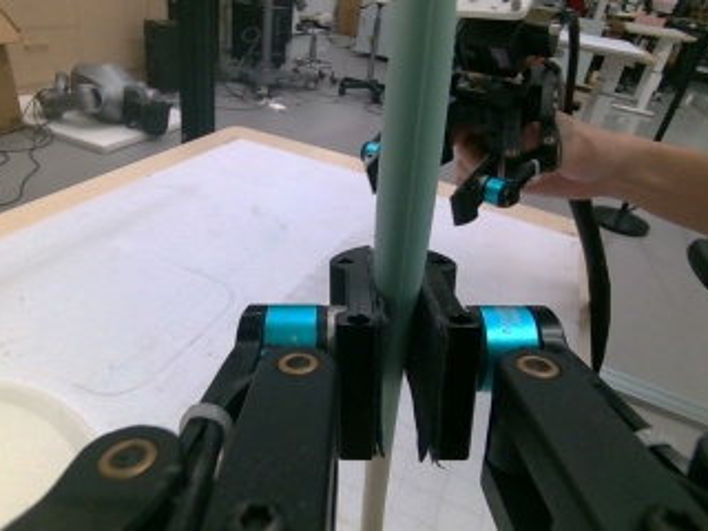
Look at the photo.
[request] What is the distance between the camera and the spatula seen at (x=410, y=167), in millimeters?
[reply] 82 mm
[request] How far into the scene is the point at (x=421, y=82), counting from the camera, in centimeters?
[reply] 7.6 cm
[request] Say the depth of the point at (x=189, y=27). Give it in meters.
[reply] 1.351 m
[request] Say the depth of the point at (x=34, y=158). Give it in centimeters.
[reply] 202.0 cm
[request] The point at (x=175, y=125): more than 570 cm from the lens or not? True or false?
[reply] False
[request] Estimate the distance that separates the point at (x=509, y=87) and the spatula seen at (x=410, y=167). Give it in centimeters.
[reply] 26.4 cm
